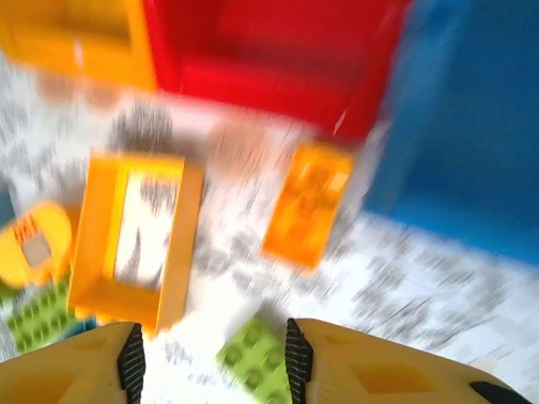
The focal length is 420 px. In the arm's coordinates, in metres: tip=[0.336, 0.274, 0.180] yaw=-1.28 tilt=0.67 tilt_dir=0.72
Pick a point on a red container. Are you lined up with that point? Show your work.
Red container: pixel (273, 17)
Going straight down, the gripper lands at: (299, 282)
Error right in the picture ~ -0.006 m
Error up in the picture ~ 0.161 m
Picture right, in the arm's axes = (cos(yaw), sin(yaw)) = (cos(-1.28), sin(-1.28)) = (0.287, -0.958)
Picture up, in the arm's axes = (-sin(yaw), cos(yaw)) = (0.958, 0.287)
Move = error right * picture right + error up * picture up = -0.006 * (0.287, -0.958) + 0.161 * (0.958, 0.287) = (0.153, 0.052) m
Target = tip + move = (0.336, 0.274) + (0.153, 0.052) = (0.489, 0.326) m
Distance to move = sqrt(0.153**2 + 0.052**2) = 0.162 m
Lined up (within 0.02 m)? 0.162 >= 0.02, so no
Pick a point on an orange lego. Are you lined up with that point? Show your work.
Orange lego: pixel (98, 295)
Going straight down, the gripper lands at: (299, 282)
Error right in the picture ~ -0.124 m
Error up in the picture ~ -0.008 m
Picture right, in the arm's axes = (cos(yaw), sin(yaw)) = (cos(-1.28), sin(-1.28)) = (0.287, -0.958)
Picture up, in the arm's axes = (-sin(yaw), cos(yaw)) = (0.958, 0.287)
Move = error right * picture right + error up * picture up = -0.124 * (0.287, -0.958) + (-0.008) * (0.958, 0.287) = (-0.043, 0.116) m
Target = tip + move = (0.336, 0.274) + (-0.043, 0.116) = (0.293, 0.390) m
Distance to move = sqrt((-0.043)**2 + 0.116**2) = 0.124 m
Lined up (within 0.02 m)? 0.124 >= 0.02, so no
